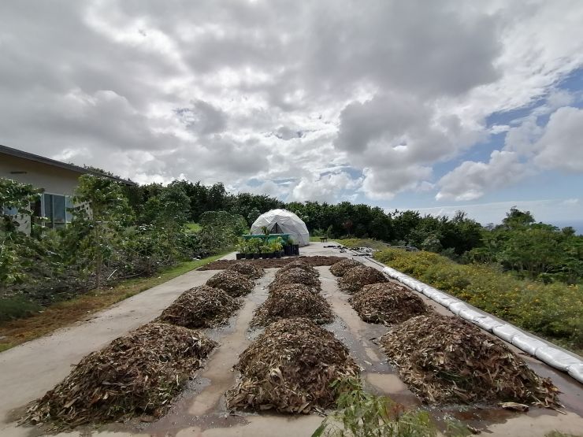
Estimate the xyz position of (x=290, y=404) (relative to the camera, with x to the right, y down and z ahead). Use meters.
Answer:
(-0.01, 1.71, 3.30)

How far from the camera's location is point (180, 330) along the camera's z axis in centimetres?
491

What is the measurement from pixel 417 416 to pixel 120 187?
9.56 metres

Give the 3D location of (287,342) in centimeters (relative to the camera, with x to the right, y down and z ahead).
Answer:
(-5, 140, 402)

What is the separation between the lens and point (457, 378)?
3.58m

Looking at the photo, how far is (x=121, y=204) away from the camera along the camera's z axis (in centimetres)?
963

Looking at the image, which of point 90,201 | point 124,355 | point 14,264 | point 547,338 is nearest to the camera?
point 124,355

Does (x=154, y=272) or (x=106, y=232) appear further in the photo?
(x=154, y=272)

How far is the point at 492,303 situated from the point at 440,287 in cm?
190

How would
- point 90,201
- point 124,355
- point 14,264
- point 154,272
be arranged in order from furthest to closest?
point 154,272
point 90,201
point 14,264
point 124,355

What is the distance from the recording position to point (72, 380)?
3594mm

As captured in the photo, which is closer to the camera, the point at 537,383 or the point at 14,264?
the point at 537,383

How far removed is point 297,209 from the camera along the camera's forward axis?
3397 cm

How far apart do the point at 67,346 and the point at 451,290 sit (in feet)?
24.0

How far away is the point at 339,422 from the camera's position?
10.2 ft

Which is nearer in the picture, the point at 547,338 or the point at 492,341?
the point at 492,341

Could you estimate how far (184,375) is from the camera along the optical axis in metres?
3.92

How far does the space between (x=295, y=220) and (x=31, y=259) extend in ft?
54.0

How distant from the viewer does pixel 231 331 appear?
574cm

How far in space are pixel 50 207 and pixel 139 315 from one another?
26.9 ft

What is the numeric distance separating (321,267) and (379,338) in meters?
7.29

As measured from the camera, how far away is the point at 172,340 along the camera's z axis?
4.53 m

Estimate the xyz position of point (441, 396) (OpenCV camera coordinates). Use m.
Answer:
(1.44, 1.71, 3.44)
